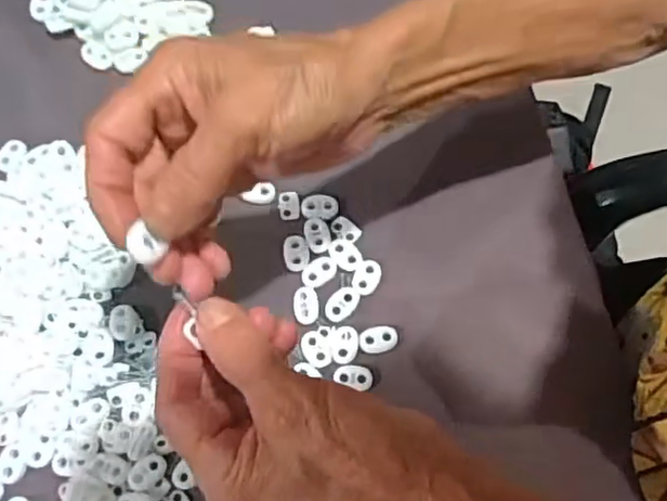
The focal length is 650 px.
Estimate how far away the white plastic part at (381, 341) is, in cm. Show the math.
Edge pixels: (359, 340), (398, 340)
Real size ≈ 2.3 cm
Size in the image = 398 − 359 = 39 px
Distance = focal length × real size / size in the image = 650 × 2.3 / 39 = 38.3 cm
